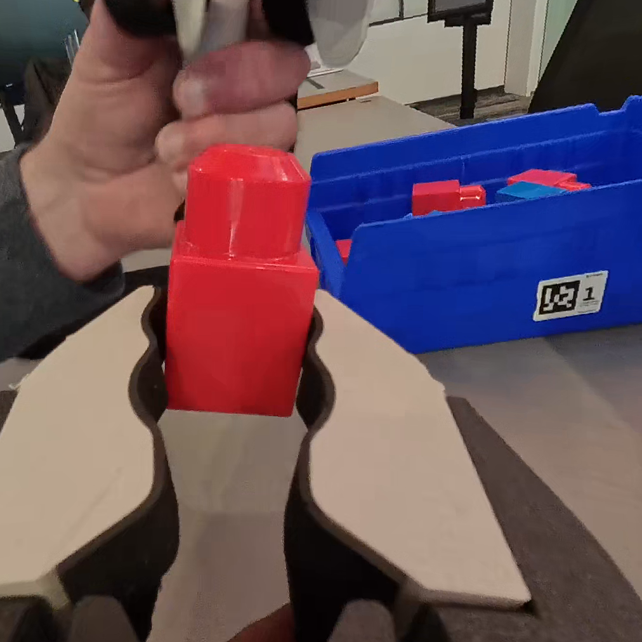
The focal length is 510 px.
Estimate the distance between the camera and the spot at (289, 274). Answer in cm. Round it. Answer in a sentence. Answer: The depth is 11 centimeters.
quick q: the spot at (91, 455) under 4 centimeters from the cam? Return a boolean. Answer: False
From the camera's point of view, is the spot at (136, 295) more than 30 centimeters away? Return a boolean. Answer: False
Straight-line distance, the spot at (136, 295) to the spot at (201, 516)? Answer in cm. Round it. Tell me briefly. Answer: About 18 centimeters apart.
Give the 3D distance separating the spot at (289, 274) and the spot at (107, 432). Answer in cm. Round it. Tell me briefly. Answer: About 5 centimeters, straight-line.
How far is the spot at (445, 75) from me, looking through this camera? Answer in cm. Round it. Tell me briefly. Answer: About 498 centimeters from the camera.
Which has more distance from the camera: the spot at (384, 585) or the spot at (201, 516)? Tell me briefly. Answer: the spot at (201, 516)
